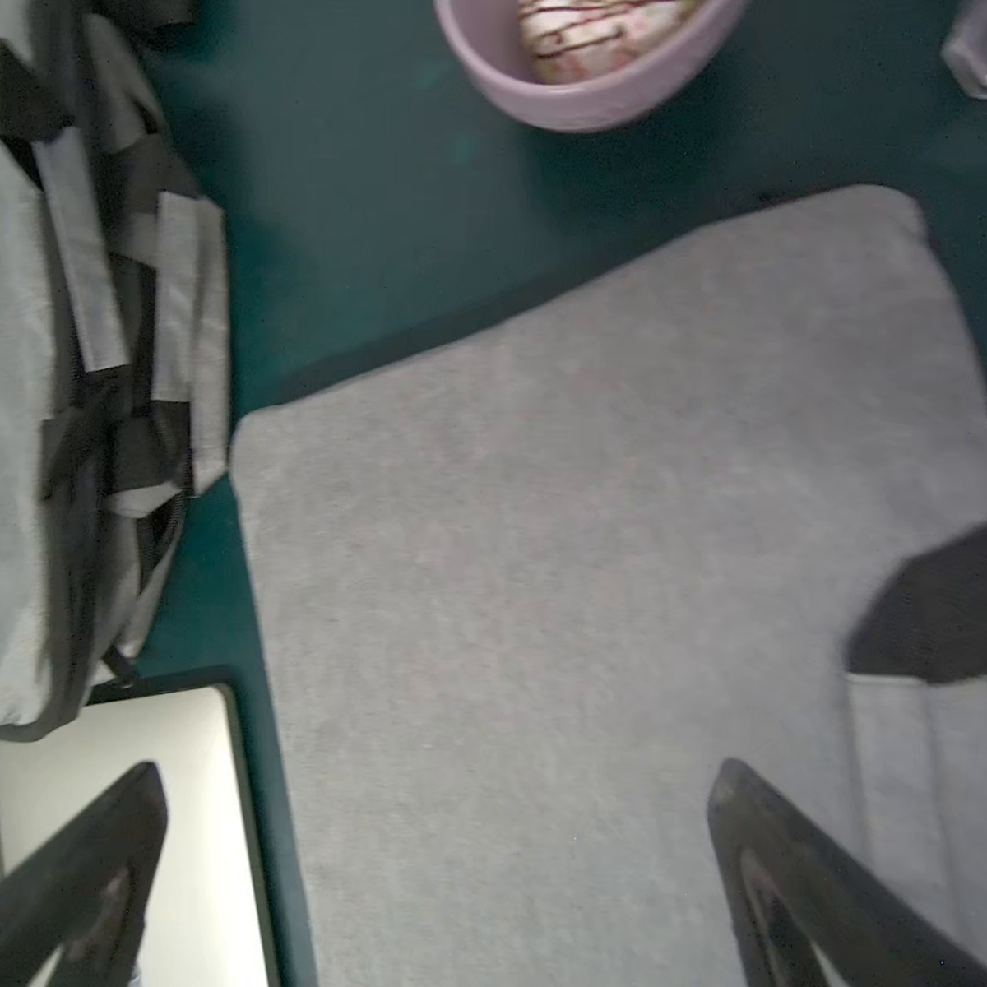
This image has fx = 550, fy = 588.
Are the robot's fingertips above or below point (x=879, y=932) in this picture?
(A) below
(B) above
(B) above
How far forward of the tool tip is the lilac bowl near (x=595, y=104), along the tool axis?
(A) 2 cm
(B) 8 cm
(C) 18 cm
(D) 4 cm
(C) 18 cm
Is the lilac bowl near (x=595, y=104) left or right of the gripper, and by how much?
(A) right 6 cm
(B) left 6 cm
(A) right 6 cm
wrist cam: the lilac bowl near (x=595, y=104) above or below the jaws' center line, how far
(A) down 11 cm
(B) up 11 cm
(B) up 11 cm
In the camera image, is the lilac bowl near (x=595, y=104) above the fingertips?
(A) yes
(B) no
(A) yes
